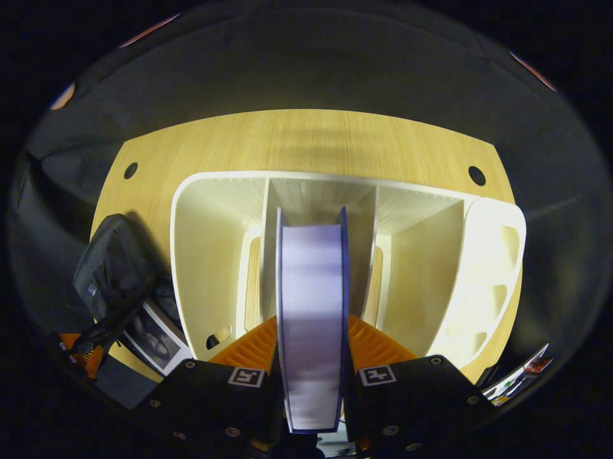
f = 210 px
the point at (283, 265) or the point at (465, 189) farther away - The point at (465, 189).
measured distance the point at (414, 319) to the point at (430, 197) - 16 cm.
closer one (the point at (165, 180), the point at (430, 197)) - The point at (430, 197).
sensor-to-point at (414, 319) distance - 19 cm.
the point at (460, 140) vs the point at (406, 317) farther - The point at (460, 140).
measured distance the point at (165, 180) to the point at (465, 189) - 64 cm.
